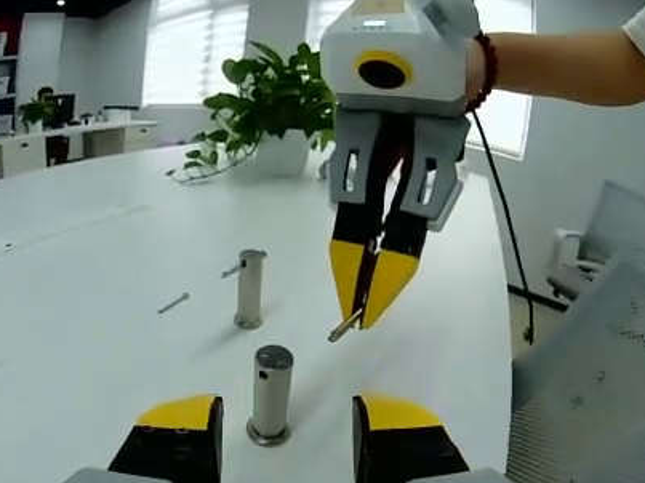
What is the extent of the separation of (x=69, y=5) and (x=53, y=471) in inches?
235.65

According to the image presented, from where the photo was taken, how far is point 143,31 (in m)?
3.347

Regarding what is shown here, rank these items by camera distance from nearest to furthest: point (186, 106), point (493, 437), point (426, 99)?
point (426, 99), point (493, 437), point (186, 106)

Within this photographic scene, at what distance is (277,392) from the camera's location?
15.8 centimetres

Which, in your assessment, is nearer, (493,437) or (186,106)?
(493,437)

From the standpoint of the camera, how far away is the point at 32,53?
2892 mm

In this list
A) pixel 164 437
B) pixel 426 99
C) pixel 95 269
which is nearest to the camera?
pixel 164 437

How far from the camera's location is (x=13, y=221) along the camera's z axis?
38.5 centimetres

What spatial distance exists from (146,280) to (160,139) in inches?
149.38

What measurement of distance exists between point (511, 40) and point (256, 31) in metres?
3.096

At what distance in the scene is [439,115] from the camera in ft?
0.557

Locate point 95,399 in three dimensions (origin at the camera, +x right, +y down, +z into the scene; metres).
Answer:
(-0.145, 0.104, 0.165)

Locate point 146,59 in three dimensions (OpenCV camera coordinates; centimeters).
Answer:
(-217.9, -237.1, 344.2)

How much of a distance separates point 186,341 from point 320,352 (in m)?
0.108

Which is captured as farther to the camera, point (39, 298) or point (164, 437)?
point (39, 298)

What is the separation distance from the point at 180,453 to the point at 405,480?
5.5cm

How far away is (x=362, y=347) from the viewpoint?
27.1 centimetres

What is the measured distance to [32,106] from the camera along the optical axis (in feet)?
6.677

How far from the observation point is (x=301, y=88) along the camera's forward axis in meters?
0.758

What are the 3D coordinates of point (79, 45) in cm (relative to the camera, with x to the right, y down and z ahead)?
(-364.4, -312.5, 355.1)

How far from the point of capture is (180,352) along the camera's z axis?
0.750ft

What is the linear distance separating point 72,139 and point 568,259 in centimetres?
495.0
